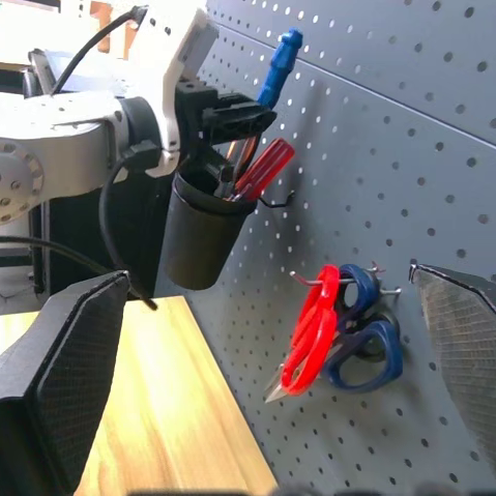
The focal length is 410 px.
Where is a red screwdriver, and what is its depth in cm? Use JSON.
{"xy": [262, 169], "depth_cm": 36.8}
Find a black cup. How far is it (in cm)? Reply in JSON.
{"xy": [201, 236], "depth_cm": 37.7}
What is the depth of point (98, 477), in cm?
39.8
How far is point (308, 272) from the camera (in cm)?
36.3
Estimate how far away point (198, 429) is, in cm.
46.7
